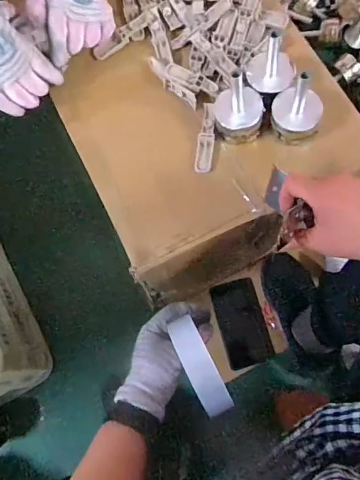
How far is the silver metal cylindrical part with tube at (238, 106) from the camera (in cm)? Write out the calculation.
Endpoints: (238, 70), (238, 142)
Physical size: about 9.1 cm
Apparent size = 142 - 70 = 72 px
Focal length: about 410 px
Distance = focal length * physical size / apparent size = 410 * 9.1 / 72 = 51.8 cm
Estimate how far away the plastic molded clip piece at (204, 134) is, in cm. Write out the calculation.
Endpoints: (210, 103), (201, 173)
Physical size: about 9.5 cm
Apparent size = sqrt((210 - 201)^2 + (173 - 103)^2) = 71 px
Distance = focal length * physical size / apparent size = 410 * 9.5 / 71 = 54.9 cm
